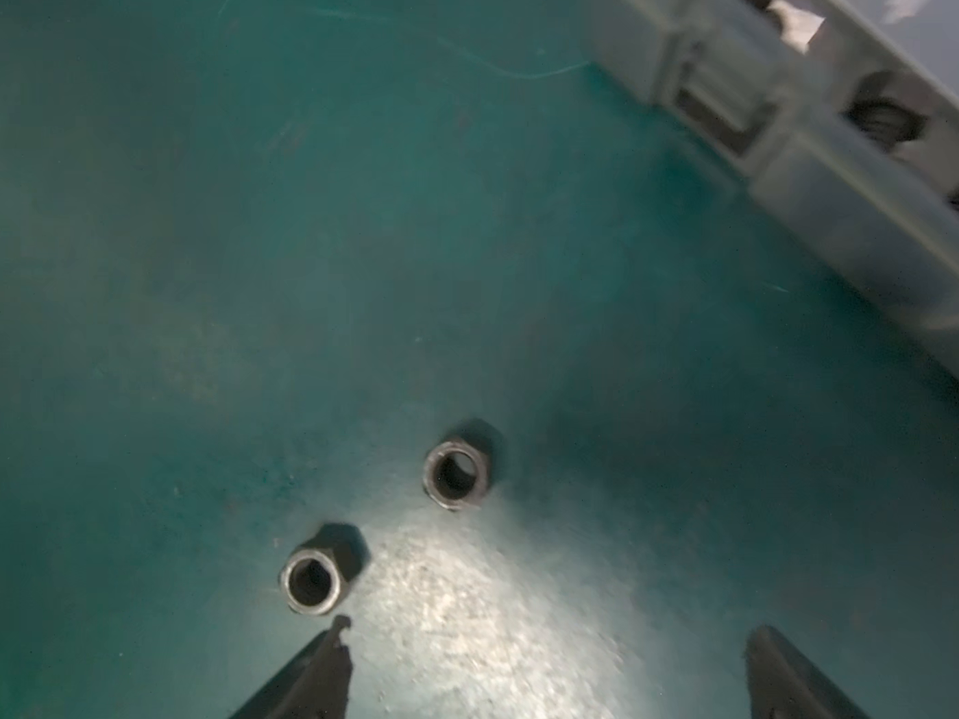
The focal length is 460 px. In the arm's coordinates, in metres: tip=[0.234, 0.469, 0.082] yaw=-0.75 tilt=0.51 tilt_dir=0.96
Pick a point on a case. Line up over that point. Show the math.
Case: at (934, 281)
Going straight down, the gripper lands at: (555, 557)
Gap right in the picture ≈ 0.103 m
Gap up in the picture ≈ 0.078 m
Picture right, in the arm's axes = (cos(yaw), sin(yaw)) = (cos(-0.75), sin(-0.75)) = (0.732, -0.682)
Picture up, in the arm's axes = (-sin(yaw), cos(yaw)) = (0.682, 0.732)
Move = gap right × picture right + gap up × picture up = 0.103 × (0.732, -0.682) + 0.078 × (0.682, 0.732) = (0.129, -0.013) m
New position = tip + move = (0.234, 0.469) + (0.129, -0.013) = (0.363, 0.456) m
Length of the move = √(0.129² + (-0.013)²) = 0.130 m
Lined up before the move (within 0.02 m)? 0.130 ≥ 0.02, so no
